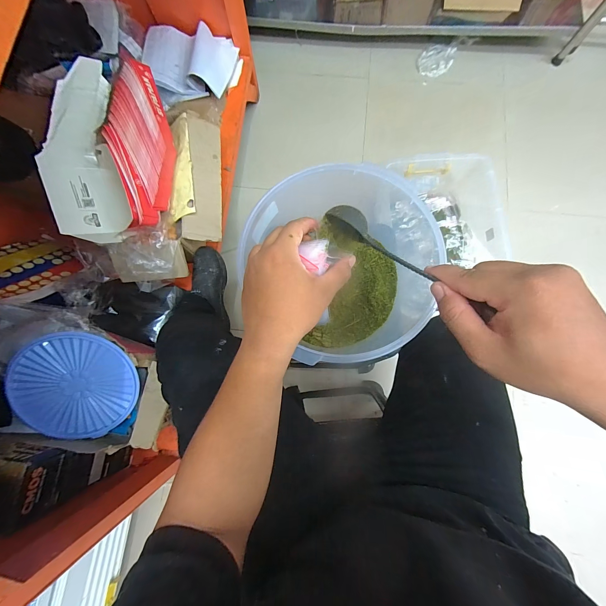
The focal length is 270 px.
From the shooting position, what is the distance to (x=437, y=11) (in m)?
1.254

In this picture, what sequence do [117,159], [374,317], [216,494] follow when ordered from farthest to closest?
[117,159] → [374,317] → [216,494]

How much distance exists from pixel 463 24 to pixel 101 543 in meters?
2.406

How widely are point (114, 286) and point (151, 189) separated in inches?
11.19

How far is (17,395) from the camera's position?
23.09 inches

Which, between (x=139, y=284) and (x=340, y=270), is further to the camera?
(x=139, y=284)

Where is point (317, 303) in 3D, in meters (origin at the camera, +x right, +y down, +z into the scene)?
(0.014, 0.000, 0.266)

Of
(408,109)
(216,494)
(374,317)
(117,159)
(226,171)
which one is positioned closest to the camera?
(216,494)

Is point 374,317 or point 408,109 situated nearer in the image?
point 374,317

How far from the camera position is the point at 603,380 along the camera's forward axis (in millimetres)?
166

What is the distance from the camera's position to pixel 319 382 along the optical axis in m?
1.026

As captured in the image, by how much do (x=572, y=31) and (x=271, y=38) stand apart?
4.428 ft

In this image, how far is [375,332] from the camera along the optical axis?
440 millimetres

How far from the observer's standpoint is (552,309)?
0.544 ft

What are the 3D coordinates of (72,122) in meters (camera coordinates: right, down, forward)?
(-0.590, -0.462, 0.691)

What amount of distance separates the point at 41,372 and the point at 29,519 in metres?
0.277

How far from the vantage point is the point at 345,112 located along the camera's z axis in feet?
4.038

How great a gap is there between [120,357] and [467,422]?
69.9 cm

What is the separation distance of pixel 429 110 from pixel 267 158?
2.585 feet

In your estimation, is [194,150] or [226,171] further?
[226,171]

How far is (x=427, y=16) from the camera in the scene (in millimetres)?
1275

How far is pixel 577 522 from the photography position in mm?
875

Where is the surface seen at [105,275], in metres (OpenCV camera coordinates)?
(-0.520, -0.071, 0.710)
